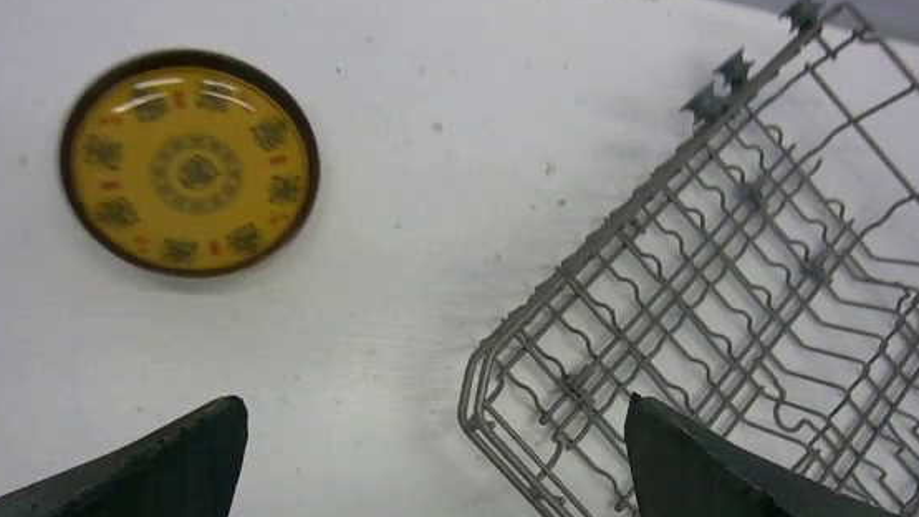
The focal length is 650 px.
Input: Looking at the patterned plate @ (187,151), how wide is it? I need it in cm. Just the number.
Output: 14.8
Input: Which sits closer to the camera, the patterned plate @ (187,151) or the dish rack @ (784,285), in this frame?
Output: patterned plate
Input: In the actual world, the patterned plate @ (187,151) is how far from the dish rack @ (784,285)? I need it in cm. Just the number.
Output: 45.8
